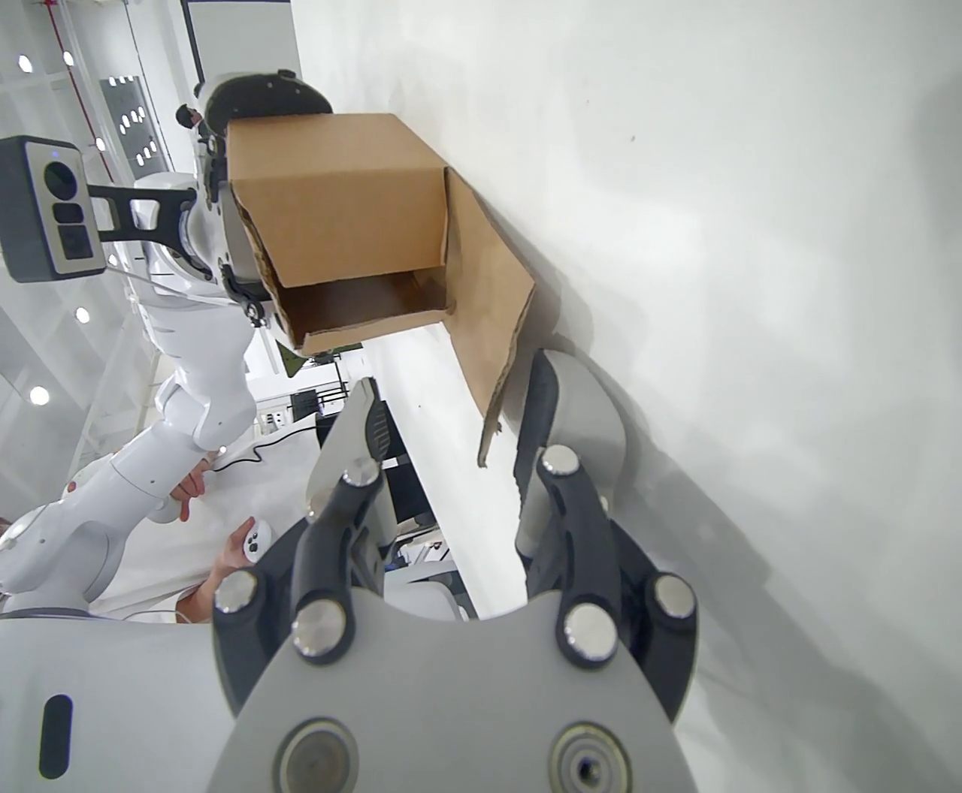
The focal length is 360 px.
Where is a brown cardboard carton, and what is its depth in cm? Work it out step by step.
Pixel: (369, 240)
Endpoints: (321, 351), (440, 159)
Span in the image = sqrt((440 - 321)**2 + (351 - 159)**2) = 226 px
Physical span ~ 9.5 cm
Distance from the camera = focal length * physical span / span in the image = 360 * 9.5 / 226 = 15.1 cm
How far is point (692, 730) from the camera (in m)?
0.088
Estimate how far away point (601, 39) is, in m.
0.064
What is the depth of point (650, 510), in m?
0.085
